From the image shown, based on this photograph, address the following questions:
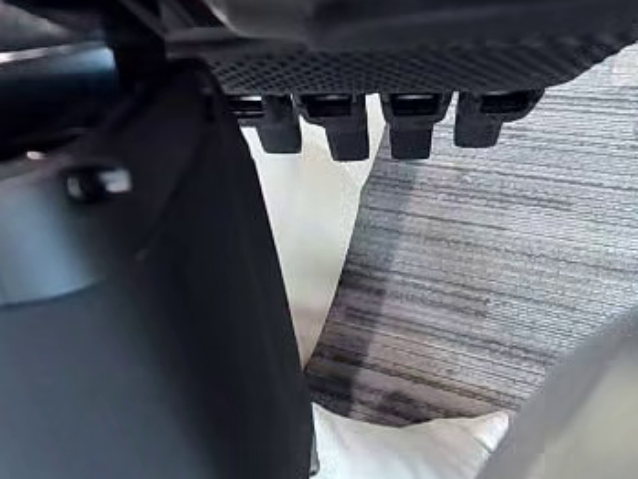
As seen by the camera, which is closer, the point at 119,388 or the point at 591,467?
the point at 119,388

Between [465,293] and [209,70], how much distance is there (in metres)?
0.521

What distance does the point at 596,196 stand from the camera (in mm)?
529

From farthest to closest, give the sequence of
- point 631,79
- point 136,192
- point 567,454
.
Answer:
point 631,79, point 567,454, point 136,192

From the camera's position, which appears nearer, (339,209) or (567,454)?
(567,454)

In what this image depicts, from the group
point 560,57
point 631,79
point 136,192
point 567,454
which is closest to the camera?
point 136,192

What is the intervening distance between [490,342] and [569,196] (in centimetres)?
16.7

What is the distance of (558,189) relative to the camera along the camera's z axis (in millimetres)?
546

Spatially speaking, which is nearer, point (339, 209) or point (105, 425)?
point (105, 425)

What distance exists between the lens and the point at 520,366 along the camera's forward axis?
1.694 feet

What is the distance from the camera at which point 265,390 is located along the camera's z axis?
0.066m

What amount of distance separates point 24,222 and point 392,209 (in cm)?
57.5

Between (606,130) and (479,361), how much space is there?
26.8 cm

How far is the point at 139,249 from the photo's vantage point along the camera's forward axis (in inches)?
1.95

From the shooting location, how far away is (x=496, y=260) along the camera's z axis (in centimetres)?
55.0

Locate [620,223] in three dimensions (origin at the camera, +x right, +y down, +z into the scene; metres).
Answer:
(0.292, -0.015, 0.514)

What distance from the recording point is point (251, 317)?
0.064m

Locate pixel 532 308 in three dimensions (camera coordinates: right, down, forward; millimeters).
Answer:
(209, 67, 525)

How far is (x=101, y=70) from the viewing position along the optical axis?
51 mm

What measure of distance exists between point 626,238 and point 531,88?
49.7 cm

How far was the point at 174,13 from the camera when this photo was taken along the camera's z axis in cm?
5.7

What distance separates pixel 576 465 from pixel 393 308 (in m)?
0.487

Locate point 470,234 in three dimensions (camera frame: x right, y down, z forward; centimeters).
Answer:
(16.0, -0.4, 56.7)
